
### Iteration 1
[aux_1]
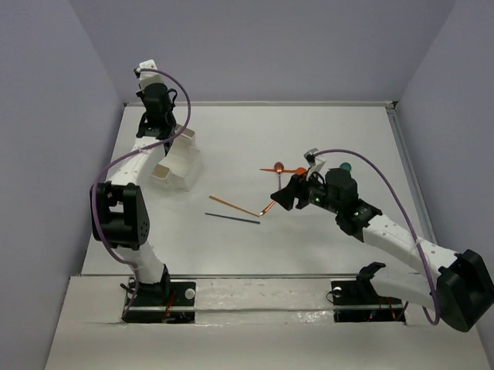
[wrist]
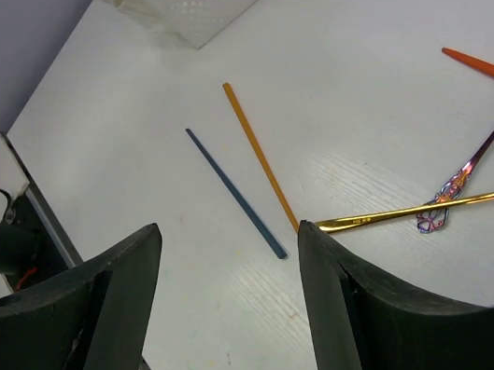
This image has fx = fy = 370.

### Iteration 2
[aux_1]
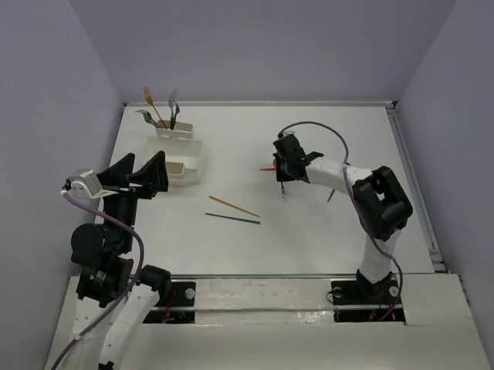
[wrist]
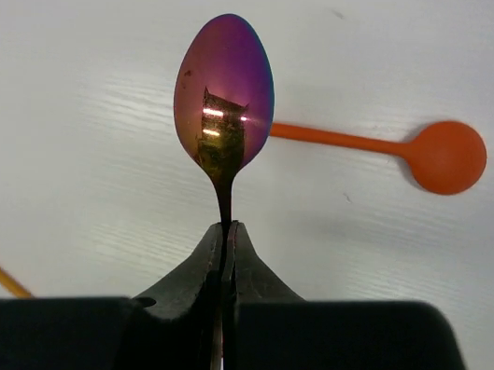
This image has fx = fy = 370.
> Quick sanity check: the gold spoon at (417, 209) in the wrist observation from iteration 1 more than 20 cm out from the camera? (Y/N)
Y
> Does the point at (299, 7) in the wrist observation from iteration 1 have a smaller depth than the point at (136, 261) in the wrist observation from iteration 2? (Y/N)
N
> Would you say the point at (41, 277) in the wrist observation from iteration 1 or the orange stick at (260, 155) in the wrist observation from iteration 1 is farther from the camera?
the point at (41, 277) in the wrist observation from iteration 1
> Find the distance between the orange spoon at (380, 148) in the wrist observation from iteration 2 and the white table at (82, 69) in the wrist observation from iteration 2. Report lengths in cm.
approx. 19.6 cm
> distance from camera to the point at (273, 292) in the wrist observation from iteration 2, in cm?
approx. 8.0 cm
